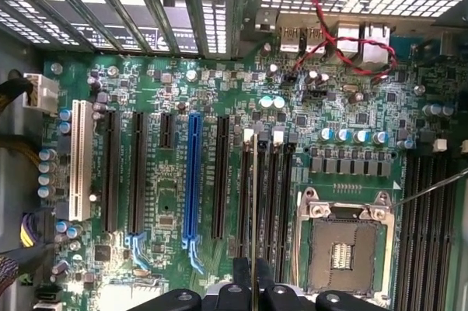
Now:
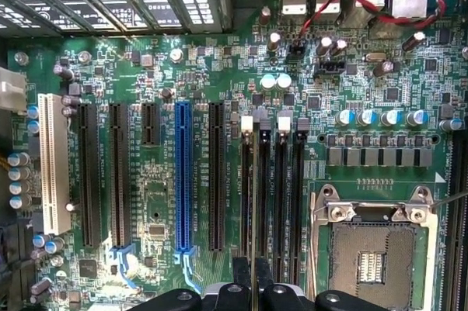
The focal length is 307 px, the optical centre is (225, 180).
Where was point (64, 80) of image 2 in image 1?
[93, 89]
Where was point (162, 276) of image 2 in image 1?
[169, 261]
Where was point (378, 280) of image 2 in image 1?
[348, 267]
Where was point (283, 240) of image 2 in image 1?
[272, 232]
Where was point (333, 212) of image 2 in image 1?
[314, 209]
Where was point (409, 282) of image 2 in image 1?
[371, 269]
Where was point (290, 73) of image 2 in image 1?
[283, 96]
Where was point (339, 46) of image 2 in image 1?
[323, 79]
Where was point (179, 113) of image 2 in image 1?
[192, 123]
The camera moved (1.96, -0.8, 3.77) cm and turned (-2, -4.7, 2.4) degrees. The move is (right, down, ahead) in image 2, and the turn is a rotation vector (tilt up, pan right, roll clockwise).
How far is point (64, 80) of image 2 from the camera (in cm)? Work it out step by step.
Match in image 1: (93, 89)
Lens distortion: small
Corrected for the turn = (93, 89) rotated by (2, 4.7, -2.4) degrees = (117, 85)
Parallax in x = 117 - 64 = 53 px
Pixels from centre = 117 - 225 = -108 px
Depth = (focal length * move right - pixels from centre * move ahead) / parallax = (307 * 1.96 - (-108) * 3.77) / 53 = (601.72 - (-407.16)) / 53 = 1008.88 / 53 = 19.0 cm
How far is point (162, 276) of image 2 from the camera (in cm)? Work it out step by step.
Match in image 1: (169, 261)
Lens distortion: small
Corrected for the turn = (169, 261) rotated by (2, 4.7, -2.4) degrees = (198, 251)
Parallax in x = 198 - 162 = 36 px
Pixels from centre = 198 - 225 = -27 px
Depth = (focal length * move right - pixels from centre * move ahead) / parallax = (307 * 1.96 - (-27) * 3.77) / 36 = (601.72 - (-101.79)) / 36 = 703.51 / 36 = 19.5 cm
